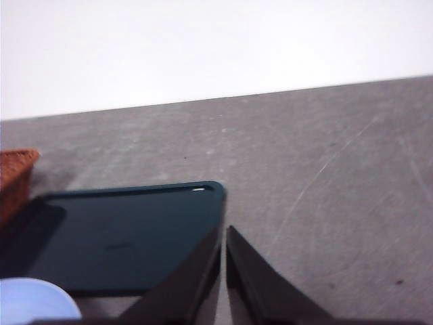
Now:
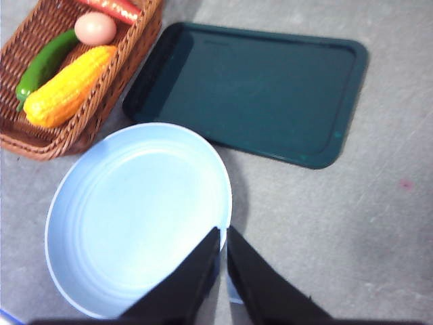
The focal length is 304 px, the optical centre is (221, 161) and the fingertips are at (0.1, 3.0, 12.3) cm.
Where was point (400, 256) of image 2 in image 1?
out of view
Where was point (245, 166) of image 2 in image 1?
[112, 311]
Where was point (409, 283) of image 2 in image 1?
out of view
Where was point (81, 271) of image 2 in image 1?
out of view
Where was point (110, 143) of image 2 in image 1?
out of view
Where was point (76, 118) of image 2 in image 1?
out of view
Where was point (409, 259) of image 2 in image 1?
out of view
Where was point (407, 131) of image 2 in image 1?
[271, 237]
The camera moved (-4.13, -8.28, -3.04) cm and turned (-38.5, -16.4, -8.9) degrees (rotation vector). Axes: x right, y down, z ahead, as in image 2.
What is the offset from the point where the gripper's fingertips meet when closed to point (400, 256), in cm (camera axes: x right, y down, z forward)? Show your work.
In image 1: out of view, so can't triangulate
Depth by eye ~ 25.7 cm
Right of the camera ~ 14.9 cm
Down from the camera ~ 7.9 cm
Offset = (right, down, depth) - fingertips = (14.9, 7.9, 25.7) - (0.1, 3.0, 12.3) = (14.8, 4.9, 13.4) cm
Between the fingers? no
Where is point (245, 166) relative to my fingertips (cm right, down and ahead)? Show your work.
In image 1: (112, 311)
Lens distortion: small
With the camera's turn undone = (112, 311) rotated by (38.5, 16.4, 8.9) degrees = (206, 83)
Parallax in y = 83 - 166 = -83 px
Pixels from centre = 83 - 161 = -78 px
Depth = (focal length * move down - pixels from centre * move ahead) / parallax = (304 * (-8.28) - (-78) * (-3.04)) / (-83) = (-2517.12 - 237.12) / (-83) = -2754.24 / (-83) = 33.2 cm
Right of the camera = (x - centre x) * depth / focal length = (245 - 221) * 33.2 / 304 = 2.6 cm
Down from the camera = (y - centre y) * depth / focal length = (166 - 161) * 33.2 / 304 = 0.5 cm
Offset = (right, down, depth) - fingertips = (2.6, 0.5, 33.2) - (0.1, 3.0, 12.3) = (2.5, -2.5, 20.9) cm
Between the fingers? no
